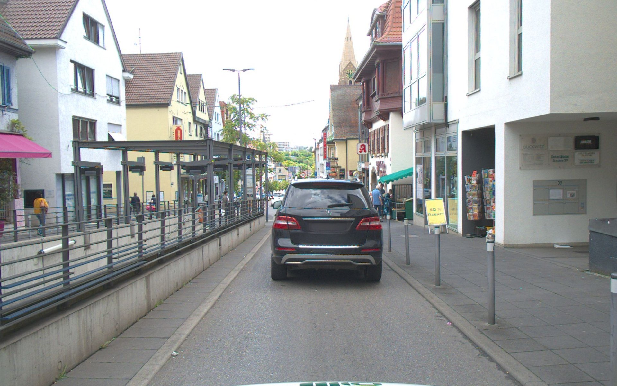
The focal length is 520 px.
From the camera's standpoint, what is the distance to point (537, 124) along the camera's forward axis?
12.6 metres

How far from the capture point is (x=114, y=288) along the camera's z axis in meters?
5.43

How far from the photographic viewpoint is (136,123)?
147 feet

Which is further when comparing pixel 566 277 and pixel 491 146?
pixel 491 146

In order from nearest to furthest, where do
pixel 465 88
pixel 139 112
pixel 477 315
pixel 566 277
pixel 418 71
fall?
pixel 477 315 → pixel 566 277 → pixel 465 88 → pixel 418 71 → pixel 139 112

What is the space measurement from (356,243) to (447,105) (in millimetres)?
10402

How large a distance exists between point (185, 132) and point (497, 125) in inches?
1645

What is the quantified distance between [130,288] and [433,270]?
6059mm

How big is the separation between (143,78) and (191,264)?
4232cm

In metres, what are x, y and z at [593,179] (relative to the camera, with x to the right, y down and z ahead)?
(6.83, -0.23, 12.65)

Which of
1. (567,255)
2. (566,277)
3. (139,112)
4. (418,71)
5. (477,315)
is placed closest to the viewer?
(477,315)

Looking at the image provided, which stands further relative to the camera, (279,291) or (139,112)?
(139,112)

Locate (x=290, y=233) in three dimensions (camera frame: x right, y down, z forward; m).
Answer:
(-0.36, 0.65, 8.13)

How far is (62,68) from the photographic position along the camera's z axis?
24989 mm

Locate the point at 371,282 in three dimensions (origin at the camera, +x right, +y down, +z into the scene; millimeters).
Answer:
(976, 1486, 8765)

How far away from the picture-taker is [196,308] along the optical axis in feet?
22.2

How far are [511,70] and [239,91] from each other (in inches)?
772

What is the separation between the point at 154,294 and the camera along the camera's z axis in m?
6.62

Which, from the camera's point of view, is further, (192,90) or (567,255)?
(192,90)

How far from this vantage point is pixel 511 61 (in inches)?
479

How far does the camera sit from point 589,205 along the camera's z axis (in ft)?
41.6

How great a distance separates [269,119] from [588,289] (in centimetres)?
2573

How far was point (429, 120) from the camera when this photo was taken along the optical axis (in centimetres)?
1733
